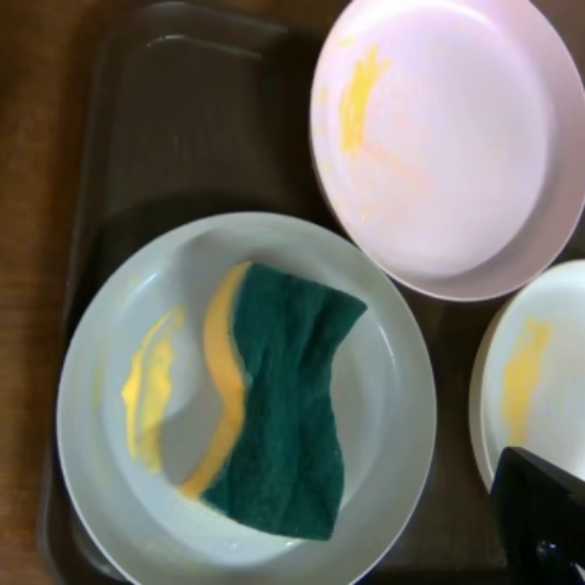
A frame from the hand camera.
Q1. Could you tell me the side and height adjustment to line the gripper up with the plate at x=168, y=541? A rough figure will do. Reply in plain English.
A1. Jog 31 millimeters left and 136 millimeters down.

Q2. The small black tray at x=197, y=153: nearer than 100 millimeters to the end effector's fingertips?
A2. no

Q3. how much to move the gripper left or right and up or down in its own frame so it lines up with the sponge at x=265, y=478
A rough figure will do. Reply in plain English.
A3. You'd move 13 millimeters right and 97 millimeters down.

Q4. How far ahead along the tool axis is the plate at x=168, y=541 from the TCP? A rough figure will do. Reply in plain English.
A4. About 96 millimeters.

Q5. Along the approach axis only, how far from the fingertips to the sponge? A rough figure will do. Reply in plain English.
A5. About 96 millimeters.

